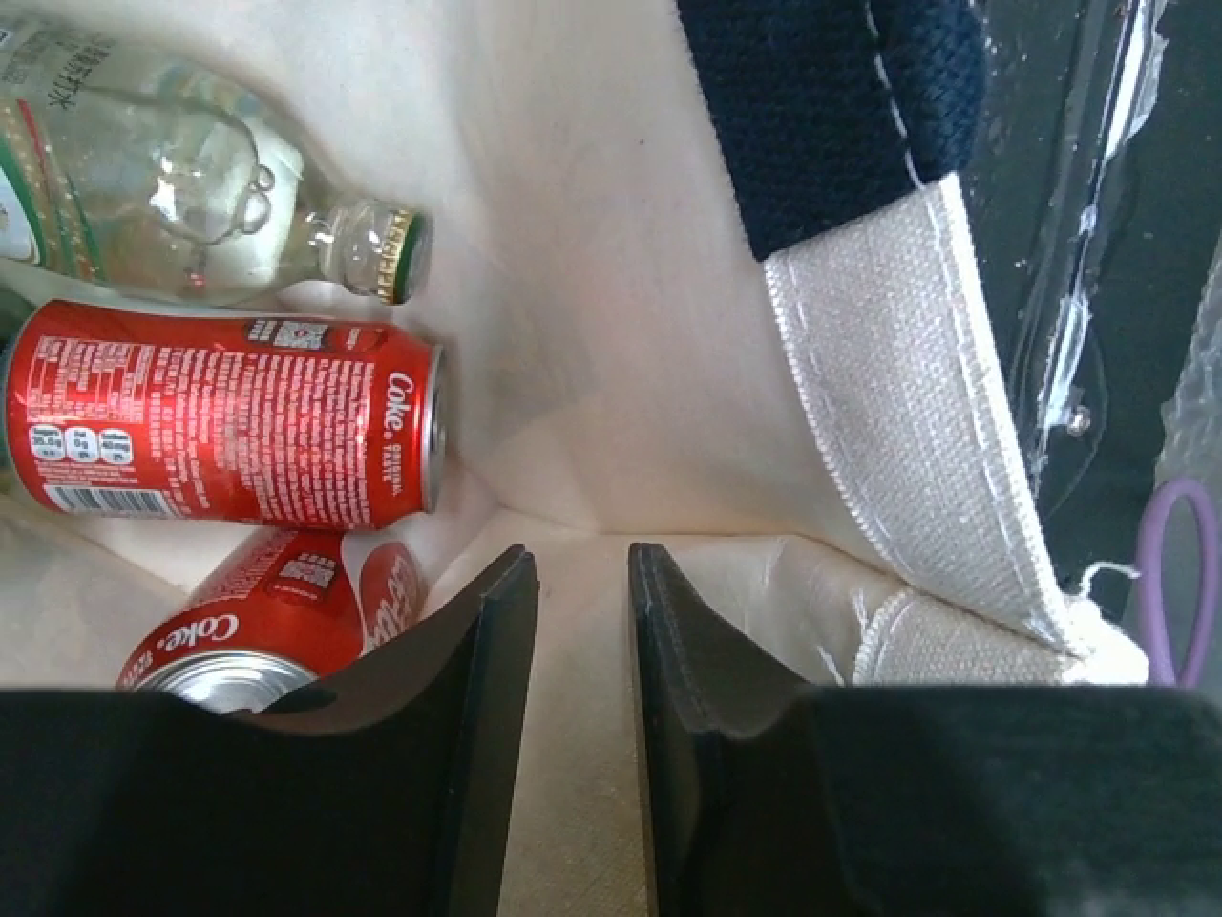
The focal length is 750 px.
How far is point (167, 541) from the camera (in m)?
0.26
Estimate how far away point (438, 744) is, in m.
0.07
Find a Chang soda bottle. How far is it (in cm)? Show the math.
Pixel: (155, 180)
Endpoints: (160, 296), (229, 82)
Apparent size = sqrt((229 - 160)^2 + (296 - 82)^2) = 225 px
Real size: about 6.1 cm
Depth = focal length * real size / apparent size = 750 * 6.1 / 225 = 20.3 cm
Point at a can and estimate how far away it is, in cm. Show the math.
Pixel: (294, 421)
Endpoints: (215, 518), (228, 314)
Apparent size = sqrt((228 - 215)^2 + (518 - 314)^2) = 204 px
Real size: about 5.9 cm
Depth = focal length * real size / apparent size = 750 * 5.9 / 204 = 21.7 cm
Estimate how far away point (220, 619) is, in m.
0.17
